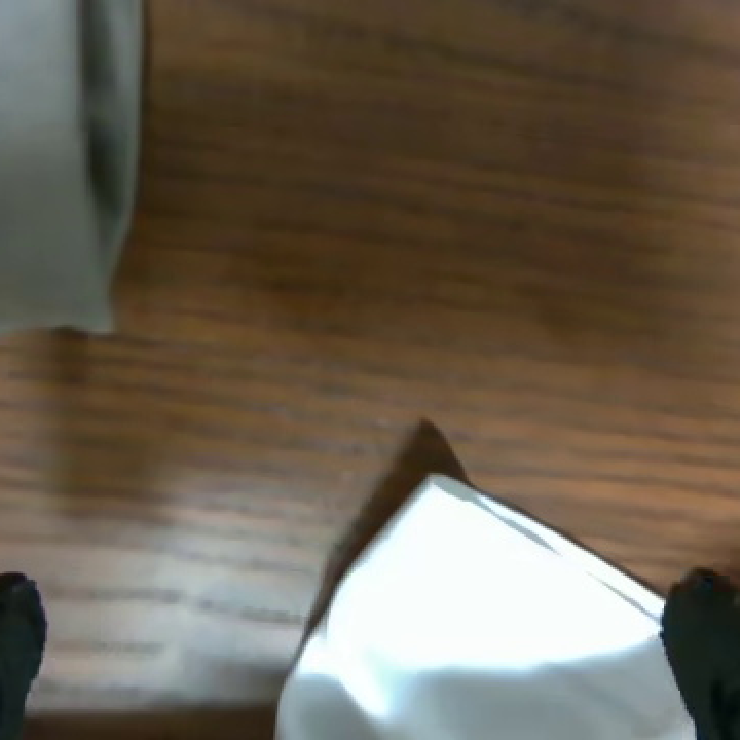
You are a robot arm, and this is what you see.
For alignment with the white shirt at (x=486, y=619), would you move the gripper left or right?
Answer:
right
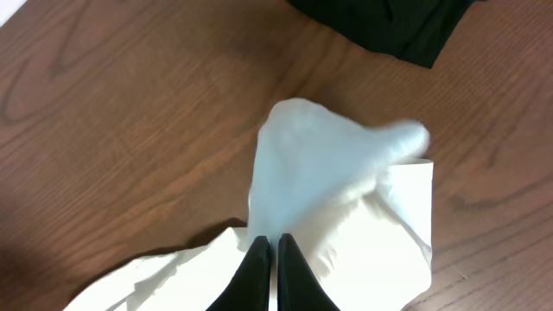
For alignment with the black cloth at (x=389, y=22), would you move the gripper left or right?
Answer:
right
